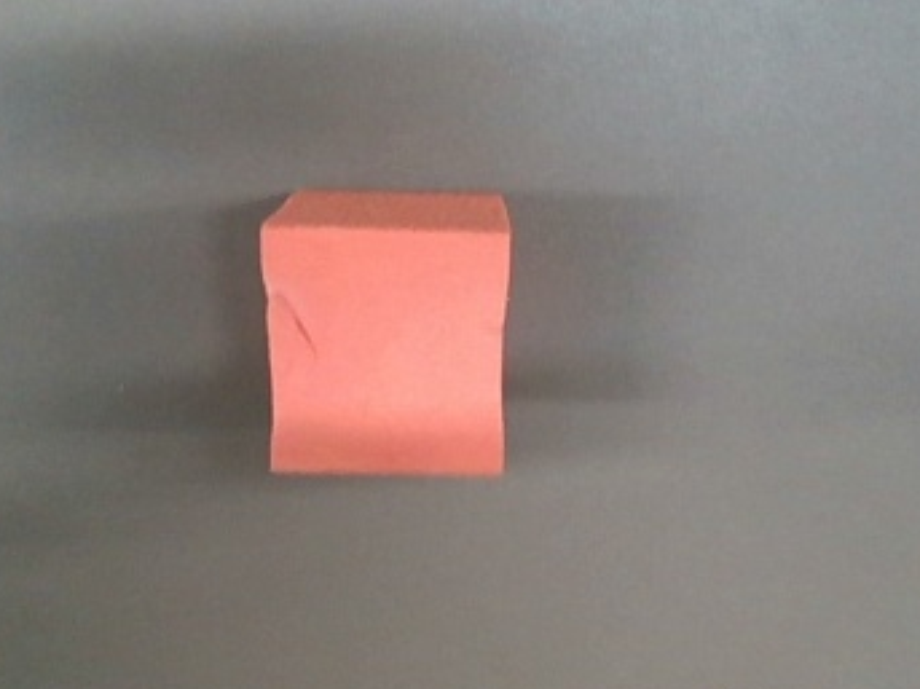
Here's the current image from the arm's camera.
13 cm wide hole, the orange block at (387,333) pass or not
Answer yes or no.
Yes
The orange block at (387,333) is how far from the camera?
26.6 cm
